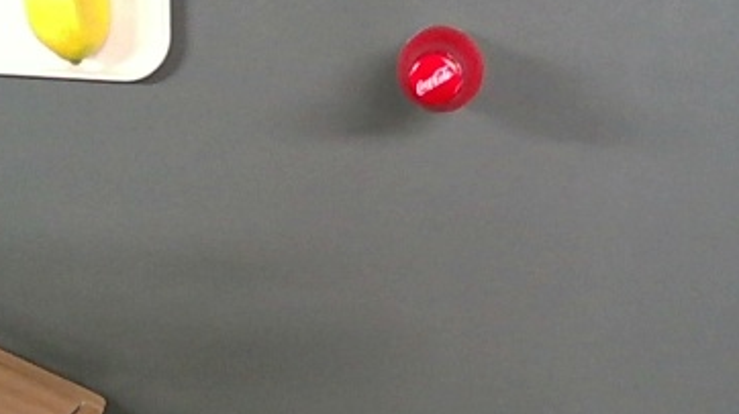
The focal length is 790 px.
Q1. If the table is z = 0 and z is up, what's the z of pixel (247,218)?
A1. Its height is 0.0 cm.

